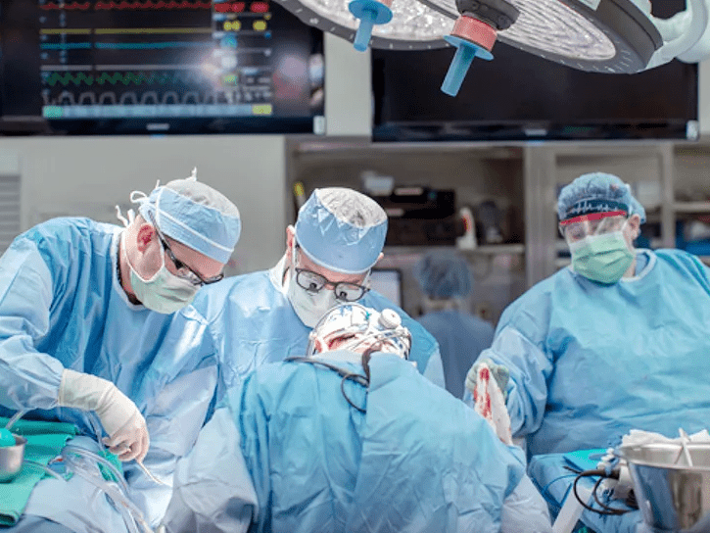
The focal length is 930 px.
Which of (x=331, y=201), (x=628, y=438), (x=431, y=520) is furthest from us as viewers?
(x=331, y=201)

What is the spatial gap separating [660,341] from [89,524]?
160 centimetres

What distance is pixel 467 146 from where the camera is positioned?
13.5 ft

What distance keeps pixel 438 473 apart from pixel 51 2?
108 inches

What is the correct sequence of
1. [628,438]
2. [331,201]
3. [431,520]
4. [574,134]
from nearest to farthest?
[431,520]
[628,438]
[331,201]
[574,134]

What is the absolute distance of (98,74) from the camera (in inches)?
142

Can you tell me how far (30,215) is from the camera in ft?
13.0

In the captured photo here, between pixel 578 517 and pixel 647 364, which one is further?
pixel 647 364

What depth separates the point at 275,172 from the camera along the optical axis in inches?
159

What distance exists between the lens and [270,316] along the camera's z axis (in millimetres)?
2492

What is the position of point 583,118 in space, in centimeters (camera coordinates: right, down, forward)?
(94, -61, 379)

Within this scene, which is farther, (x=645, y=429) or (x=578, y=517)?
(x=645, y=429)

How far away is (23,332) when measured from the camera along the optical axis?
189 centimetres

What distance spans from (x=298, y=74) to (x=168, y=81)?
0.50 m

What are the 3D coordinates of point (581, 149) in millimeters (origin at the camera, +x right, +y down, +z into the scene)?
(997, -516, 4069)

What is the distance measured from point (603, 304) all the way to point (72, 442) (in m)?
1.49

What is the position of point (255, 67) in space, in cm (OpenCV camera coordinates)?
(-39, -78, 364)

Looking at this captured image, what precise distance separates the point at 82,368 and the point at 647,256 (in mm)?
1645

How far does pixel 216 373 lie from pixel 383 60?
6.21 feet

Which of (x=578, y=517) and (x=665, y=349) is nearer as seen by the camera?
(x=578, y=517)

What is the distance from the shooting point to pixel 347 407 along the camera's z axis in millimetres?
1597

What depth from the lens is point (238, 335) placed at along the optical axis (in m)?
2.49

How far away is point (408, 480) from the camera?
1.55 meters
